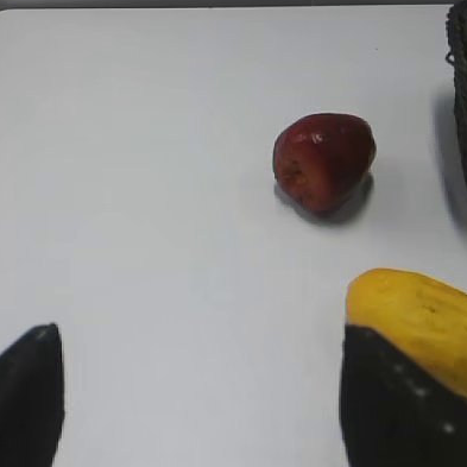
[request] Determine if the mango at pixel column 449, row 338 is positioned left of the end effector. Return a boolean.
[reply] false
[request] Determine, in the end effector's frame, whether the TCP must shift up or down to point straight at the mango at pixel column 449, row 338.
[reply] down
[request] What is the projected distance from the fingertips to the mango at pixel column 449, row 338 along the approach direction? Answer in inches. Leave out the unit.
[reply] 7.5
